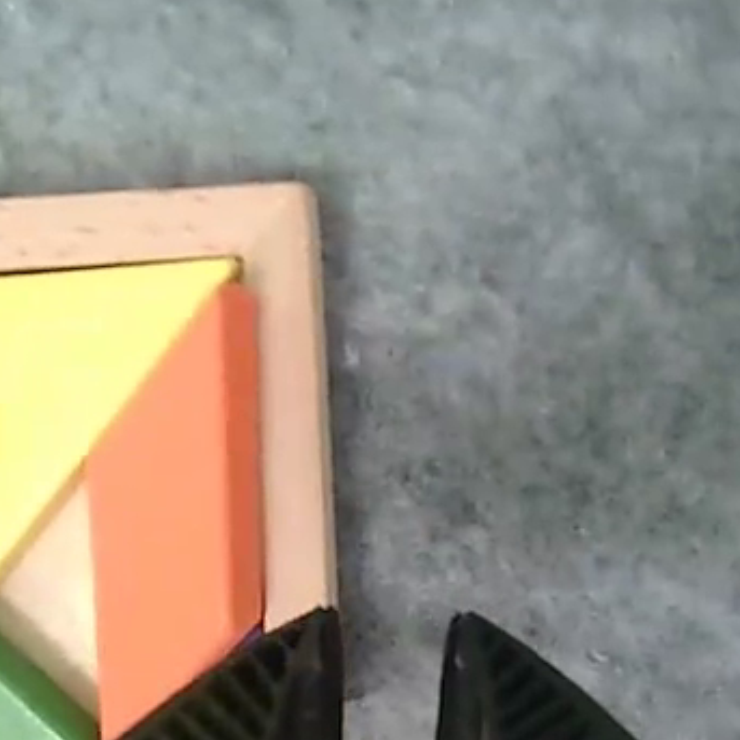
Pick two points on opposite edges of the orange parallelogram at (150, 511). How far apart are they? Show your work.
Real size ≈ 2.6 cm
Opposite edges: (90, 513), (262, 509)
Size in pixels = √((262 − 90)² + (513 − 509)²) = 172 px
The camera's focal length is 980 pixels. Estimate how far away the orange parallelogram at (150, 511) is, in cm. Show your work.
Depth = focal length × real size / size in pixels = 980 × 2.6 / 172 = 14.8 cm
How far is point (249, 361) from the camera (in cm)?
14.3
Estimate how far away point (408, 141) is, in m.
0.146
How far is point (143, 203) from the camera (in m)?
0.142
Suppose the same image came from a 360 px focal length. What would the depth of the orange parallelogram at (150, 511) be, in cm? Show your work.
Depth = focal length × real size / size in pixels = 360 × 2.6 / 172 = 5.4 cm
